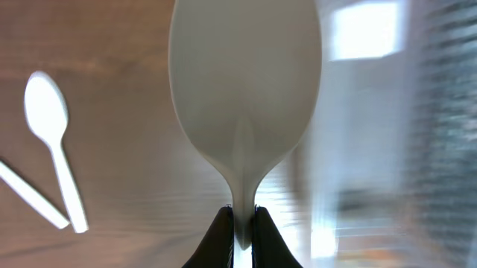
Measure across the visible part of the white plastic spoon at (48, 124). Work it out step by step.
Actual size ≈ 15.8 cm
Edge pixels: (37, 71), (70, 219)
Size in the image = √((70 − 37)² + (219 − 71)²) = 152 px
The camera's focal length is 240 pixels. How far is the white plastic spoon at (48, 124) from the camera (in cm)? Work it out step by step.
Distance from the camera = focal length × actual size / size in the image = 240 × 15.8 / 152 = 24.9 cm
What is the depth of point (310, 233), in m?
0.276
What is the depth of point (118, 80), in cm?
22.7
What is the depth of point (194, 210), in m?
0.265
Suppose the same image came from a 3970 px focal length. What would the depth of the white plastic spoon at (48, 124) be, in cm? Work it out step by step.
Distance from the camera = focal length × actual size / size in the image = 3970 × 15.8 / 152 = 412.7 cm
